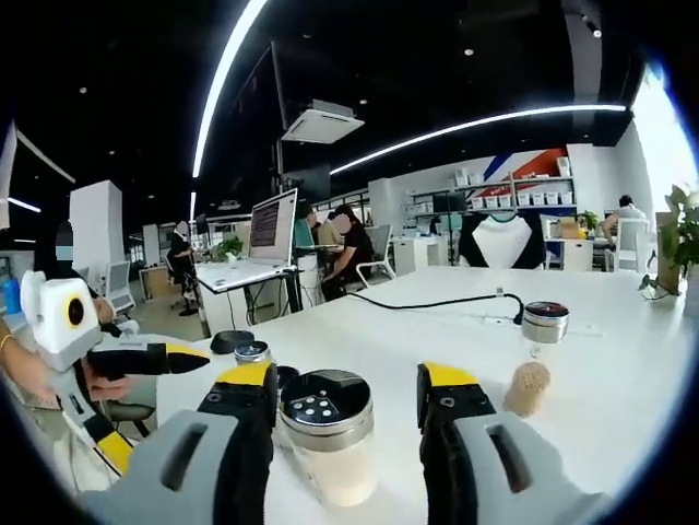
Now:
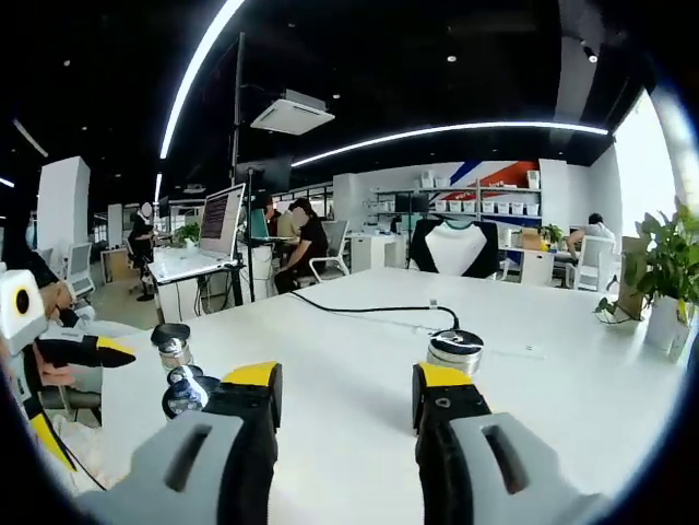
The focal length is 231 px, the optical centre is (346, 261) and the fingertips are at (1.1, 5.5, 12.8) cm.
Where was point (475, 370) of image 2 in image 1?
[561, 341]
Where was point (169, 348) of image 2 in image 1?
[248, 352]
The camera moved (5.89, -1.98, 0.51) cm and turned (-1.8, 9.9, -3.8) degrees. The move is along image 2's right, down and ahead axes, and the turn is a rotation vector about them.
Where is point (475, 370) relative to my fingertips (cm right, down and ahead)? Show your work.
Match in image 1: (561, 341)
Lens distortion: too large to triangulate
Depth by eye ≈ 16.6 cm
Right of the camera ≈ 11.6 cm
Down from the camera ≈ 9.7 cm
Offset = (right, down, depth) - fingertips = (11.6, 9.7, 16.6) - (1.1, 5.5, 12.8) = (10.5, 4.2, 3.8) cm
Would closing now pinch that exact spot? no
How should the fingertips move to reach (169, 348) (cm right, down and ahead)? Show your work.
Match in image 1: (248, 352)
Lens distortion: too large to triangulate
Depth by eye ≈ 20.6 cm
Right of the camera ≈ -21.7 cm
Down from the camera ≈ 10.6 cm
Offset = (right, down, depth) - fingertips = (-21.7, 10.6, 20.6) - (1.1, 5.5, 12.8) = (-22.8, 5.1, 7.8) cm
Would closing now pinch that exact spot? no
